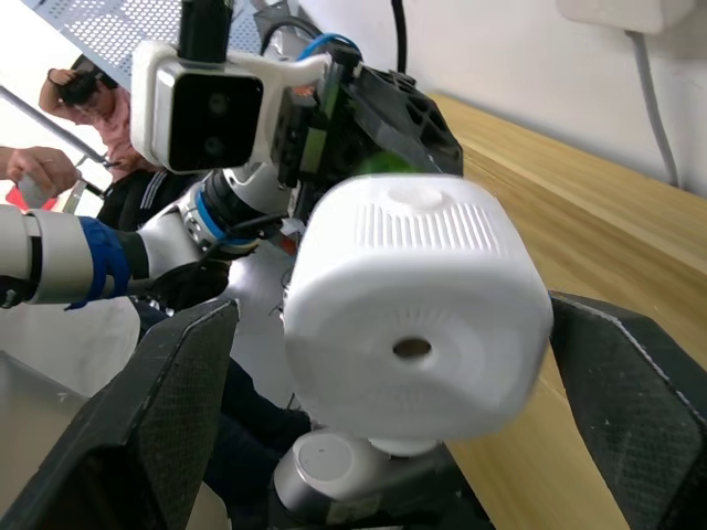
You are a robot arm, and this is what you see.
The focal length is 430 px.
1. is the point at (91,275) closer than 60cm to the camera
Yep
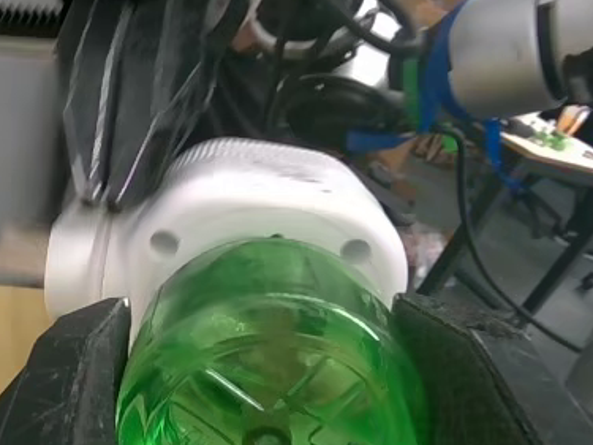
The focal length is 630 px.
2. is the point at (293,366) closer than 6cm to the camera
Nope
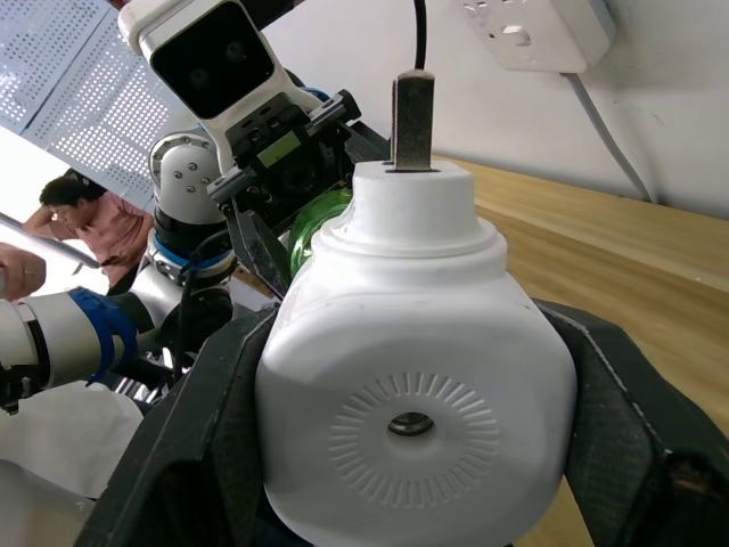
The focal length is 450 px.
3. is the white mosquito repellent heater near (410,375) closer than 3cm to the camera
Nope
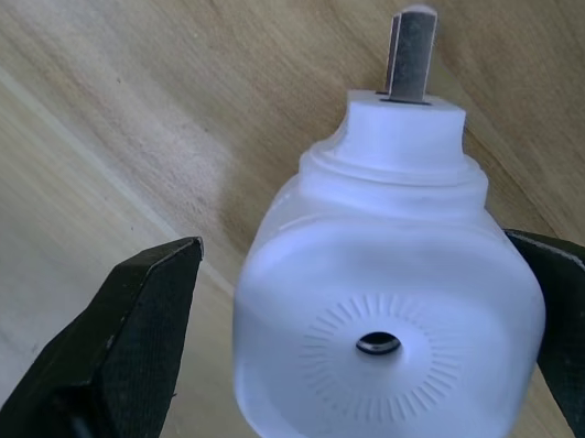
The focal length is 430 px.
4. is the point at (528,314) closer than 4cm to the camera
Nope
